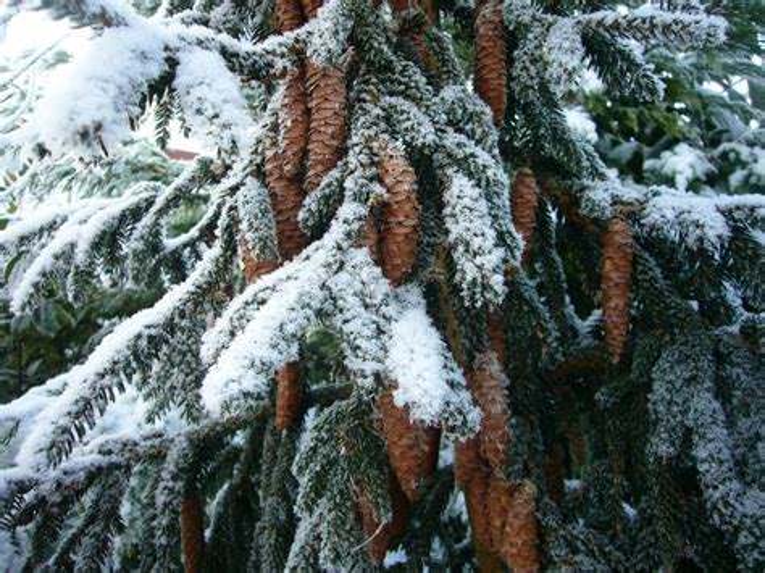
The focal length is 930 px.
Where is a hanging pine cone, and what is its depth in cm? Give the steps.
Location: (617, 283)
Opposite edges: (617, 360), (618, 217)
Size in the image = sqrt((618 - 617)**2 + (360 - 217)**2) = 143 px
True size ~ 12.0 cm
Depth = focal length * true size / size in the image = 930 * 12.0 / 143 = 78.0 cm
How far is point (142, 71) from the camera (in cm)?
52.3
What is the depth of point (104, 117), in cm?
49.8
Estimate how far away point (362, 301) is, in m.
0.597
